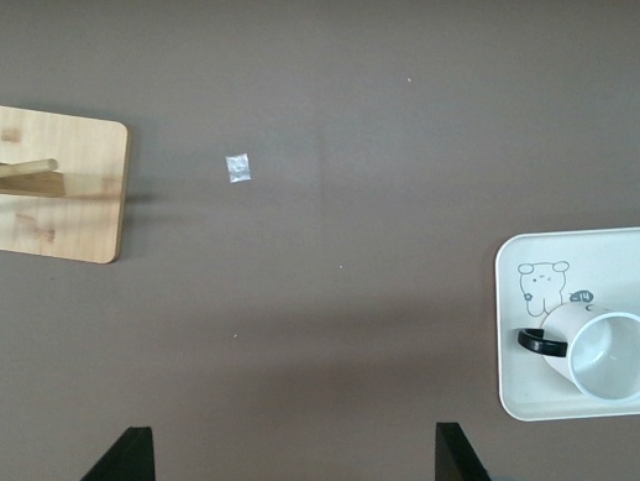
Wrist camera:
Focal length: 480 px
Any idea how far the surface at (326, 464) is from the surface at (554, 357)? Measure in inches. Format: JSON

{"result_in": 11.3}

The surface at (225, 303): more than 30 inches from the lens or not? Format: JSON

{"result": false}

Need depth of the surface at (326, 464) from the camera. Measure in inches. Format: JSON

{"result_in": 22.1}

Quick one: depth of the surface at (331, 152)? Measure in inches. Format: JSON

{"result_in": 21.5}

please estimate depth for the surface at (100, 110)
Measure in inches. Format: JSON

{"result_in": 21.6}

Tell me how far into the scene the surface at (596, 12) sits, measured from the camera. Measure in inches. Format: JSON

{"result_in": 21.1}

